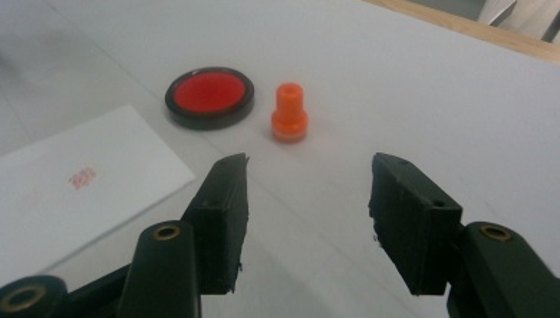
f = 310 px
### camera to the surface at column 312, row 104 distance pls
25.1 cm

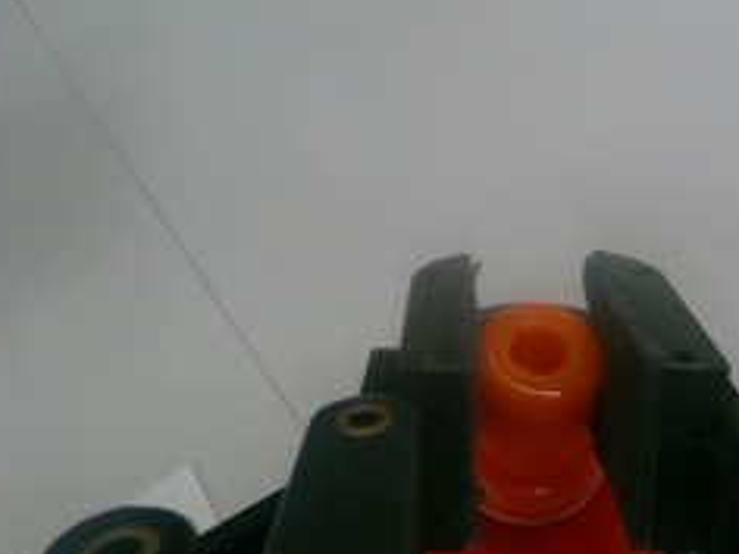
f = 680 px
### camera to the surface at column 355, row 317 distance pls
16.2 cm

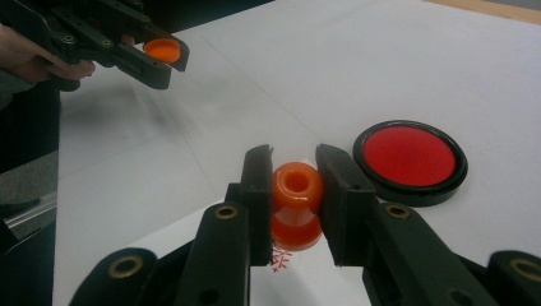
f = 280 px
### camera to the surface at column 347, row 222 distance pls
7.5 cm

